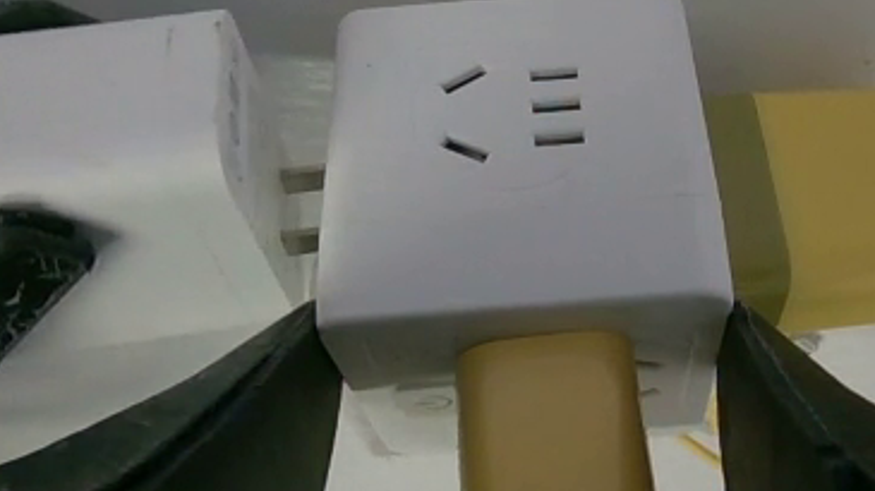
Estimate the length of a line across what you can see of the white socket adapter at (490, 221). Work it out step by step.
Physical span ≈ 5.7 cm
Endpoints: (322, 236), (716, 202)
Span in the image = √((716 − 322)² + (236 − 202)²) = 395 px
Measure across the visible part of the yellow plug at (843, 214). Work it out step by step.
Physical span ≈ 4.2 cm
Endpoints: (826, 92), (859, 324)
Span in the image = √((859 − 826)² + (324 − 92)²) = 234 px
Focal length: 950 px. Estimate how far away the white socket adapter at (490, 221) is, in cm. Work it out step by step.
Distance = focal length × physical span / span in the image = 950 × 5.7 / 395 = 13.7 cm
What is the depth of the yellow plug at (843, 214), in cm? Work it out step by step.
Distance = focal length × physical span / span in the image = 950 × 4.2 / 234 = 17.1 cm
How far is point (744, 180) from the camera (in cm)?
16.2
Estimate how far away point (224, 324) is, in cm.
15.6
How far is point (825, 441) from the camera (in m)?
0.090
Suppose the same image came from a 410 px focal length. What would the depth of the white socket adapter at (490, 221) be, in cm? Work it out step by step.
Distance = focal length × physical span / span in the image = 410 × 5.7 / 395 = 5.9 cm
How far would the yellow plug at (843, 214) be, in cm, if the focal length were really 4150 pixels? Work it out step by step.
Distance = focal length × physical span / span in the image = 4150 × 4.2 / 234 = 74.5 cm
